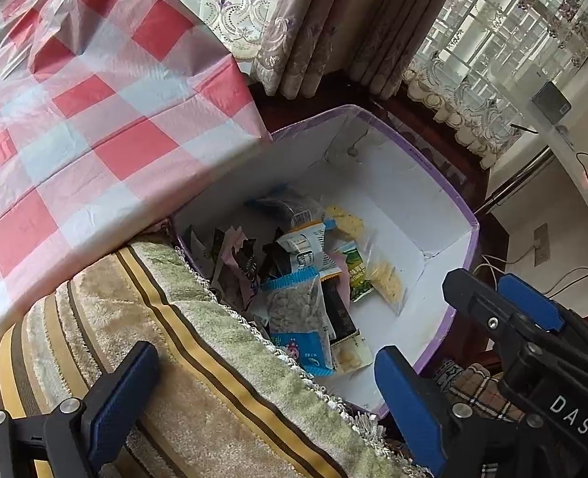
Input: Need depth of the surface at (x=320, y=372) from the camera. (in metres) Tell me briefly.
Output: The depth of the surface at (x=320, y=372) is 0.242 m.
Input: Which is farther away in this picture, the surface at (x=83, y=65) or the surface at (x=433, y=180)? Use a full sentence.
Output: Of the surface at (x=83, y=65) and the surface at (x=433, y=180), the one sitting further away is the surface at (x=433, y=180).
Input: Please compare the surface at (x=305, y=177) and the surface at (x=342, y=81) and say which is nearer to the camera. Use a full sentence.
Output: In the depth comparison of the surface at (x=305, y=177) and the surface at (x=342, y=81), the closer one is the surface at (x=305, y=177).
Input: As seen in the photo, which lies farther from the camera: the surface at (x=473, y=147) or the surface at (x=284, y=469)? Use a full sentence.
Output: Of the surface at (x=473, y=147) and the surface at (x=284, y=469), the one sitting further away is the surface at (x=473, y=147).
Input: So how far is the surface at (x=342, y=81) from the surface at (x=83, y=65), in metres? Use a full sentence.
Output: The surface at (x=342, y=81) and the surface at (x=83, y=65) sit about 1.574 m from each other.
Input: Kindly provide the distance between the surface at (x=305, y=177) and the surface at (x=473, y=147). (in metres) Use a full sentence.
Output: distance from the surface at (x=305, y=177) to the surface at (x=473, y=147) is roughly 1.496 m
